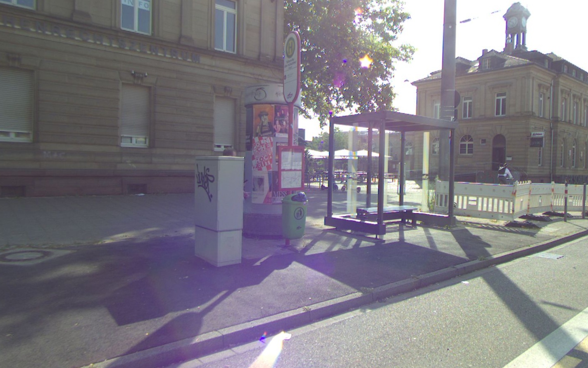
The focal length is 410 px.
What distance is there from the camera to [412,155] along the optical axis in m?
45.4

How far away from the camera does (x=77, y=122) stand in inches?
521

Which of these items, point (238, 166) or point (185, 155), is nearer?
point (238, 166)

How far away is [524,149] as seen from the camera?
35405 millimetres

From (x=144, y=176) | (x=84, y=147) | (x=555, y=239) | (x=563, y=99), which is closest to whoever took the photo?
(x=555, y=239)

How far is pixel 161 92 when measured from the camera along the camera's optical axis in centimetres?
1477

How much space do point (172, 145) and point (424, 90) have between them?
35.0 metres

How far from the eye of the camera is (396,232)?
858 cm

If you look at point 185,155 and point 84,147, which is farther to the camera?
point 185,155

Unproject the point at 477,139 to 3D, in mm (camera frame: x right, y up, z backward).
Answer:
(17763, 4149, -38780)

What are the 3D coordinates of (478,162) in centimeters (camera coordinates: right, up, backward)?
(1778, 197, -3869)

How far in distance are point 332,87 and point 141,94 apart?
21.1m

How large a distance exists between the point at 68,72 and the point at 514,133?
35.4 meters

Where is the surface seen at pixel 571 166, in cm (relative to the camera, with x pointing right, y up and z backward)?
(2768, 164, -3978)

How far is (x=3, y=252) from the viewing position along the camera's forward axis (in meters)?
6.15

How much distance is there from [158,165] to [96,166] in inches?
78.3

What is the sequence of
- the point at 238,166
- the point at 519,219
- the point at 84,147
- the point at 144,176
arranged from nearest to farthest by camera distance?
the point at 238,166 → the point at 519,219 → the point at 84,147 → the point at 144,176

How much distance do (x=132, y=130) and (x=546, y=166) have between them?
3670 centimetres

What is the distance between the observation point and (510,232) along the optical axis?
30.1ft

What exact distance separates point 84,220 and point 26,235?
156 cm

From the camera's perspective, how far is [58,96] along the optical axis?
12.8 metres

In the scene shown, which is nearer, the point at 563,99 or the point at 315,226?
the point at 315,226

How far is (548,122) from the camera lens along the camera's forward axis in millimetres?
37007
